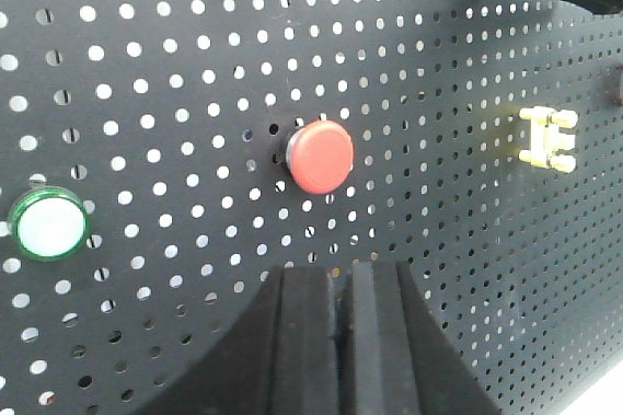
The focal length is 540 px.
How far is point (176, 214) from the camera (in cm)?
26.3
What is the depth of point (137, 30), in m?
0.241
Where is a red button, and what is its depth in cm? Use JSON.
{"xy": [320, 149], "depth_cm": 27.4}
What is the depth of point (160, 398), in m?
0.069
